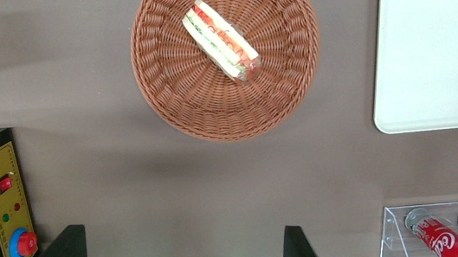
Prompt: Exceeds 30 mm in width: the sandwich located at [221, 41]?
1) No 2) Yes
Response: 2

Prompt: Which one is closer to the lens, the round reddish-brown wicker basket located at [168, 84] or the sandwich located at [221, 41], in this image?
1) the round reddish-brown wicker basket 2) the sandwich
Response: 2

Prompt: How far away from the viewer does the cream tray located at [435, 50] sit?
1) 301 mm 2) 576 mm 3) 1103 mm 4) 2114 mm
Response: 2

